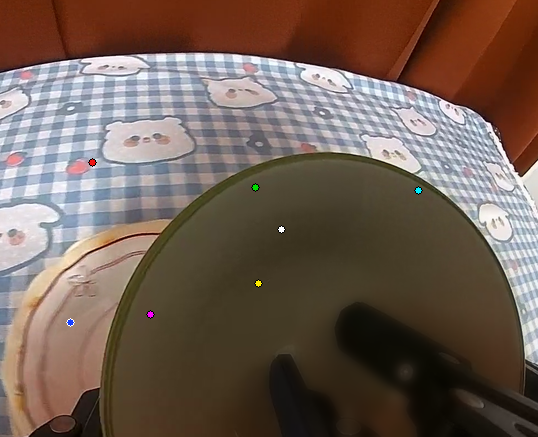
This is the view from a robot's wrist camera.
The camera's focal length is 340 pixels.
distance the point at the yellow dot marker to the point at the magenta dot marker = 4.4 centimetres.
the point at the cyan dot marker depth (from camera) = 10.2 centimetres.
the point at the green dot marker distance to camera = 9.3 centimetres.
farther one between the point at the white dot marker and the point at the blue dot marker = The point at the blue dot marker.
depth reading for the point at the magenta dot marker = 7.5 centimetres.
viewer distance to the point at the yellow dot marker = 11.1 centimetres.
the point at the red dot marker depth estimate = 30.9 centimetres.
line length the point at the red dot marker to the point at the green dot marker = 28.0 centimetres.
